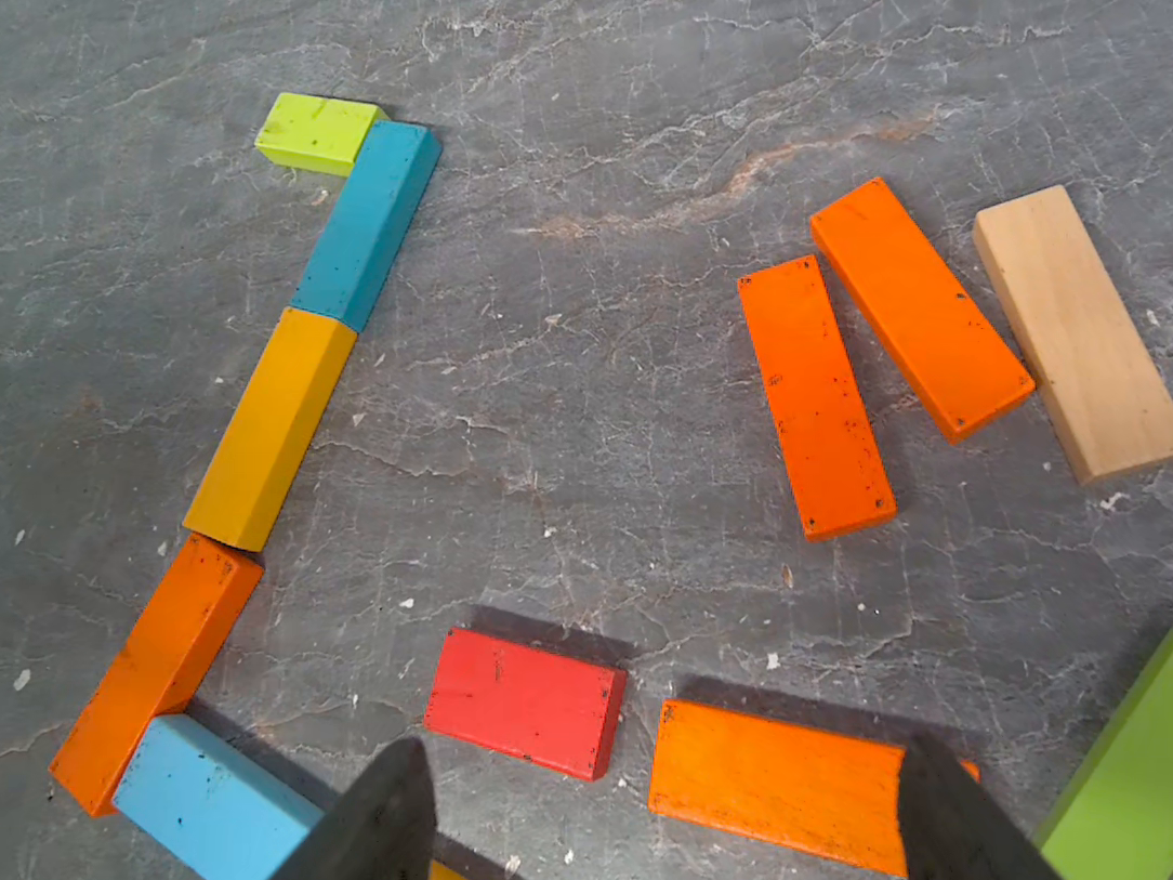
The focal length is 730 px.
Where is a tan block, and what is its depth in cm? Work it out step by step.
Position in the image: (1076, 332)
Opposite edges: (1018, 199), (1138, 466)
Size in the image = √((1138 - 1018)² + (466 - 199)²) = 293 px
Physical size ≈ 9.0 cm
Distance from the camera = focal length × physical size / size in the image = 730 × 9.0 / 293 = 22.4 cm
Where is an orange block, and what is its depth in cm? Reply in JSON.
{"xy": [776, 789], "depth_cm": 20.7}
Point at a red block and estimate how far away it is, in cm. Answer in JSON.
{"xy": [522, 703], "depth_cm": 23.1}
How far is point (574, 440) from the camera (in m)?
0.274
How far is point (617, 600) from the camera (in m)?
0.250
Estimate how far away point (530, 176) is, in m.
0.322
